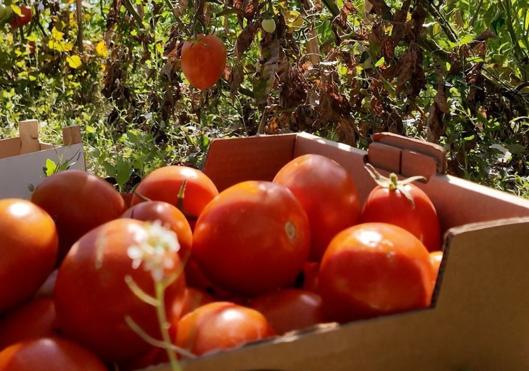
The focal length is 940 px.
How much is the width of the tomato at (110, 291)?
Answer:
7.5 cm.
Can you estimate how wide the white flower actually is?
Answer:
2.1 cm.
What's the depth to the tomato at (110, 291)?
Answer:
54.8 cm.
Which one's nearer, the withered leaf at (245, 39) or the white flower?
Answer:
The white flower.
